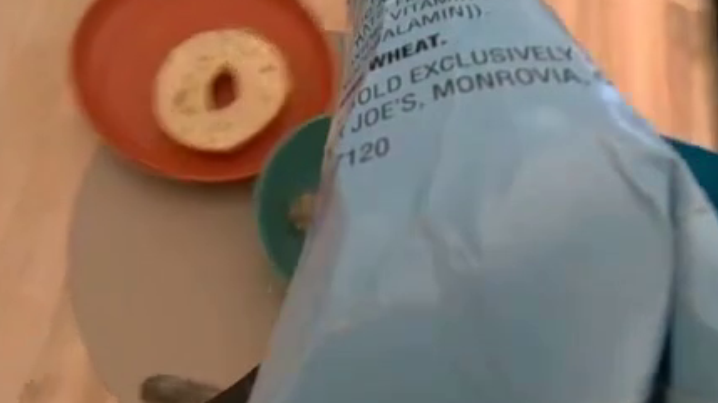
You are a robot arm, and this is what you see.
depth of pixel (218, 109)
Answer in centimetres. I'd estimate 43.6 cm.
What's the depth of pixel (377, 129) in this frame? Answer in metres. 0.072 m, roughly.
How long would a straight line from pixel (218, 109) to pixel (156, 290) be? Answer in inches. Best guess: 5.8 in.
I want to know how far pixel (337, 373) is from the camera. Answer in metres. Roughly 0.053 m.
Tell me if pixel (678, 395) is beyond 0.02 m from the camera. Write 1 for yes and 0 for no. 1
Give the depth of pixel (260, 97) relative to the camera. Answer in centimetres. Around 43.4 cm.
